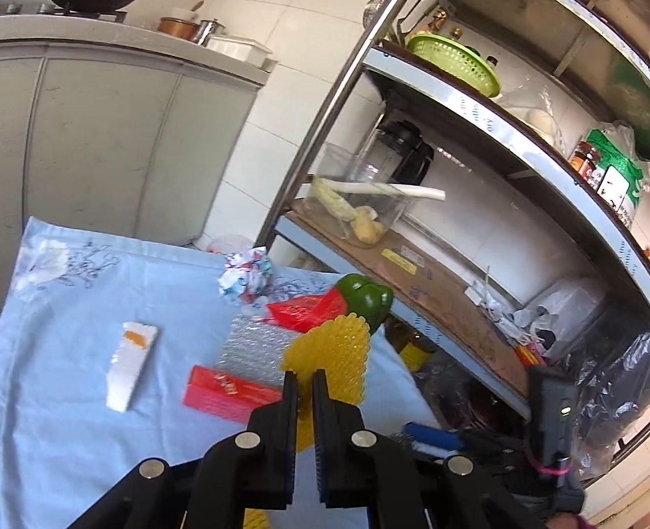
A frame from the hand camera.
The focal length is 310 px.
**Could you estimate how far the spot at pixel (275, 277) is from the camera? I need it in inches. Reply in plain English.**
Roughly 17.4 inches from the viewpoint.

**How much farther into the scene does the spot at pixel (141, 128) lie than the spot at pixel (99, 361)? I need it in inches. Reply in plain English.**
Estimated 17.6 inches.

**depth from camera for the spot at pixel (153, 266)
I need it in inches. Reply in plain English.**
Looks like 13.2 inches.

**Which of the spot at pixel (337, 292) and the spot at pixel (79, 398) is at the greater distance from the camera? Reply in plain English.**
The spot at pixel (337, 292) sits farther back.

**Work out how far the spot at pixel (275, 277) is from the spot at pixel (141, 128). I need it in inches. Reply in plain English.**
~23.7 inches

